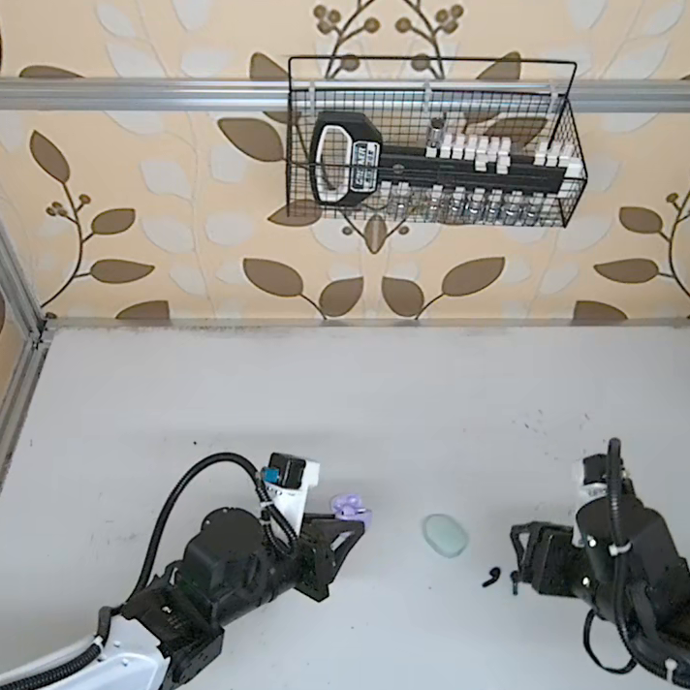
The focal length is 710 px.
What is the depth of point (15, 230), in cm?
112.0
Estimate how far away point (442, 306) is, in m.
1.24
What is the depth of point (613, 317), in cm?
124.8
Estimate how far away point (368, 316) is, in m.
1.25
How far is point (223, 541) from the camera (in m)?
0.63
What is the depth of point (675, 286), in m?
1.20
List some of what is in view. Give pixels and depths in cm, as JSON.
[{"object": "black tool in basket", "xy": [351, 160], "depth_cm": 84.7}]
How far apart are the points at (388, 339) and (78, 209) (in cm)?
53.4
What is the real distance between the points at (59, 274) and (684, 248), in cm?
101.9
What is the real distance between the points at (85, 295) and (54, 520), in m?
0.41
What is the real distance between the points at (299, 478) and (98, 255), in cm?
63.6
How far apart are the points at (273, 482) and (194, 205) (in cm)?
54.7
